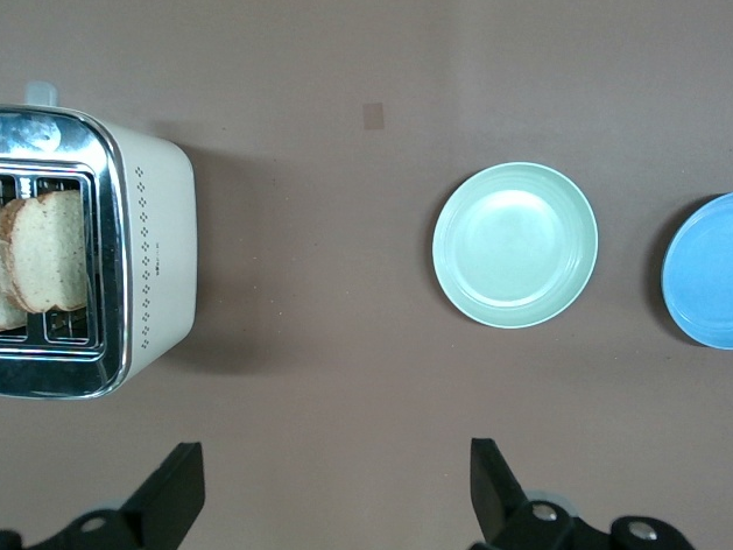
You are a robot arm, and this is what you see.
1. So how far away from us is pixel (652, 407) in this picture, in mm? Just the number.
594
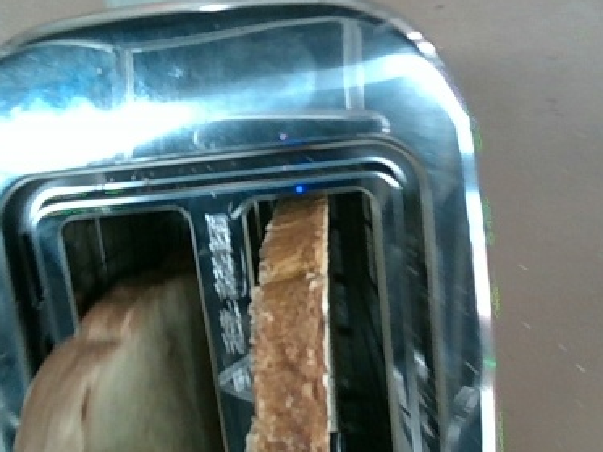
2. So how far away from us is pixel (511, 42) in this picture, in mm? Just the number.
342
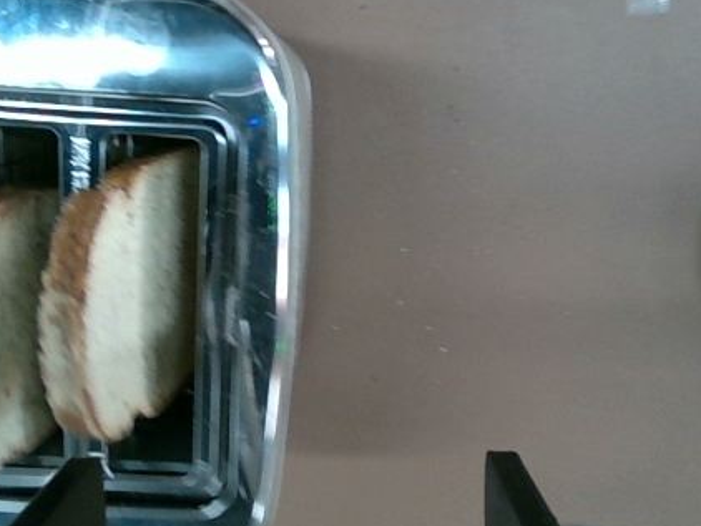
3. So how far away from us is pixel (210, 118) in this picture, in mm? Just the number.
225
